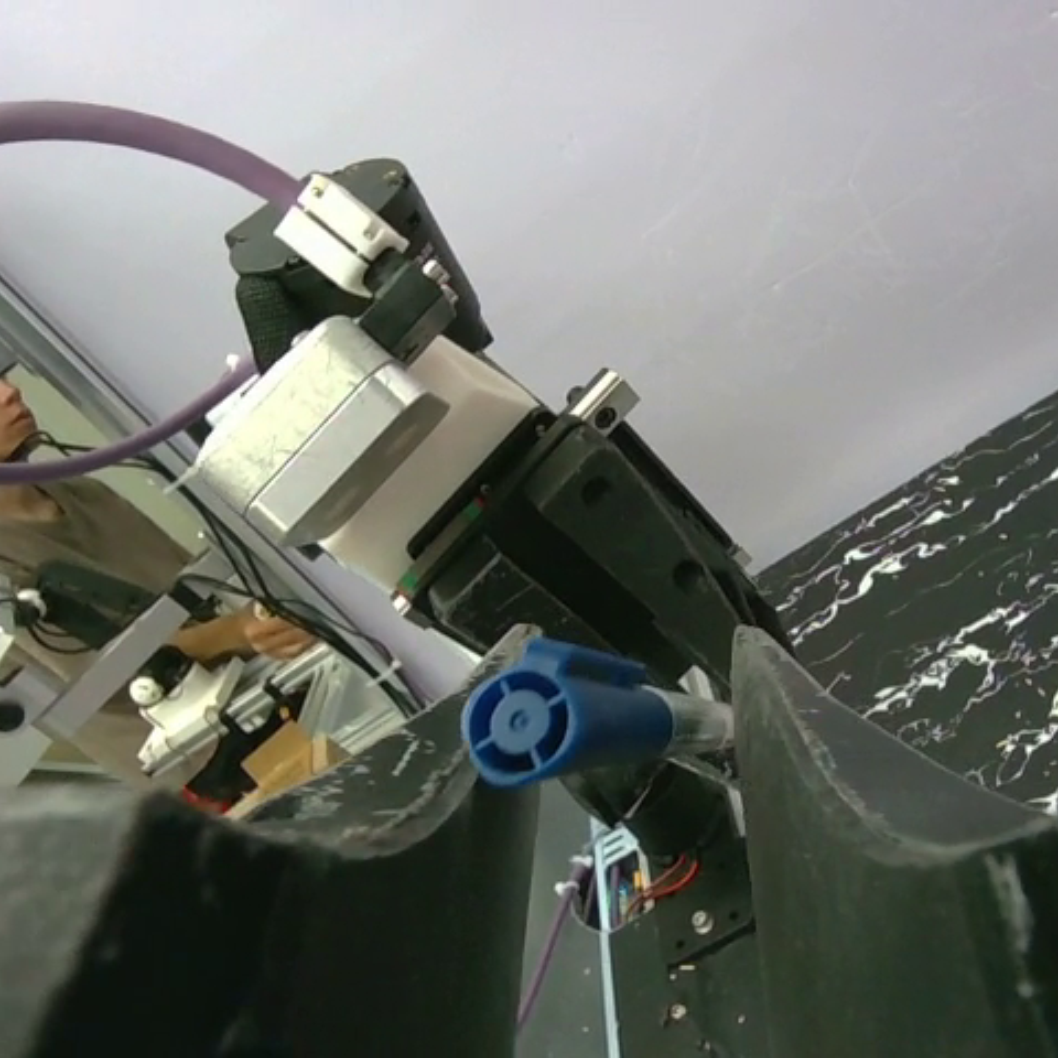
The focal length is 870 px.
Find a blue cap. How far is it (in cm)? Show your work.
Location: (574, 706)
Opposite edges: (550, 640), (576, 769)
Size in the image = sqrt((576 - 550)**2 + (769 - 640)**2) = 132 px
Real size ~ 1.4 cm
Depth = focal length * real size / size in the image = 870 * 1.4 / 132 = 9.2 cm
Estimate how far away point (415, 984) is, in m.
0.063
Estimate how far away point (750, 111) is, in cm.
69.6
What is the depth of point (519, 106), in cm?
68.0
